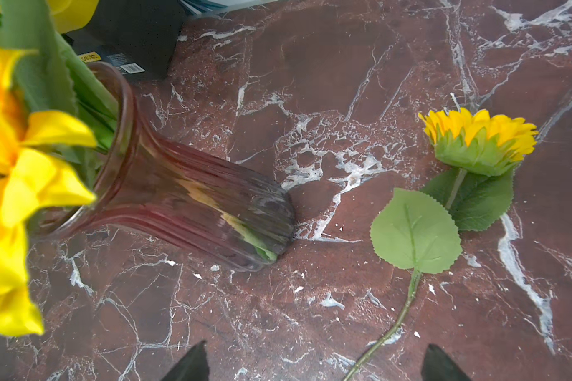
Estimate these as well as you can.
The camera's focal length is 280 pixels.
Q: If the sunflower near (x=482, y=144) were exchanged with the ribbed reddish vase, would the sunflower have to travel rightward in the camera's view?
A: No.
Q: Dragging the mouse pointer from the ribbed reddish vase to the sunflower in this image, which way would it move, left or right?
A: Right.
